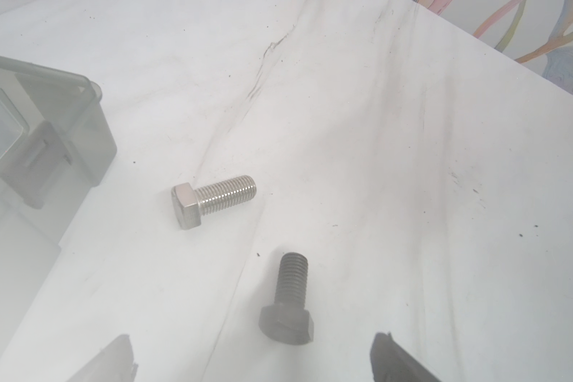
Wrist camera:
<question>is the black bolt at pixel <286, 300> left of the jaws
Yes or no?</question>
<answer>No.</answer>
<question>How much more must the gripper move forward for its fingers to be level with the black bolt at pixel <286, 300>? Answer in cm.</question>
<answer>It's 2.6cm.</answer>
